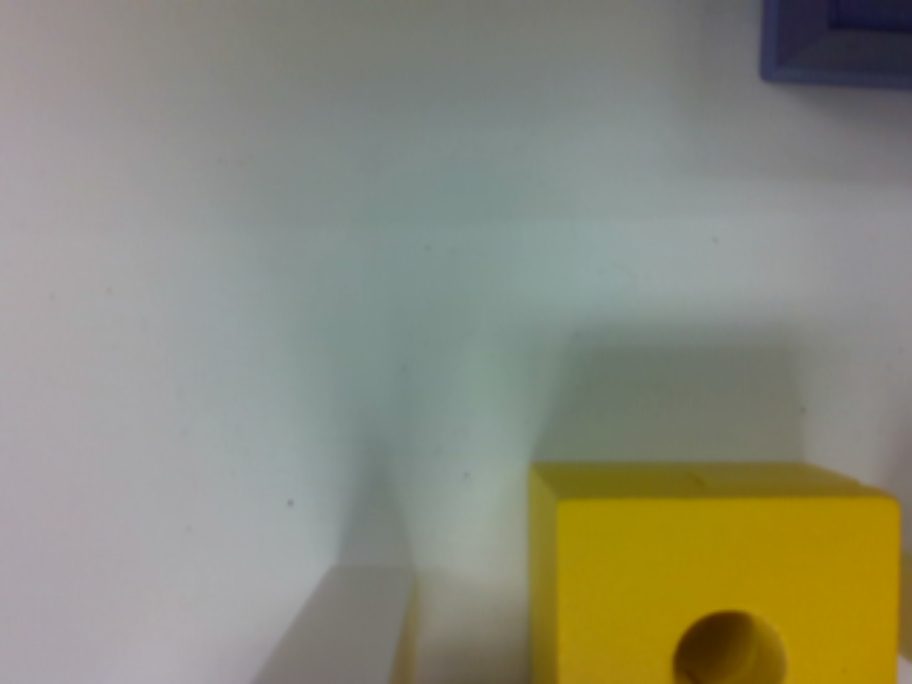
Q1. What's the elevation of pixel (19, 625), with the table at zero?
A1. roughly 0.0 in

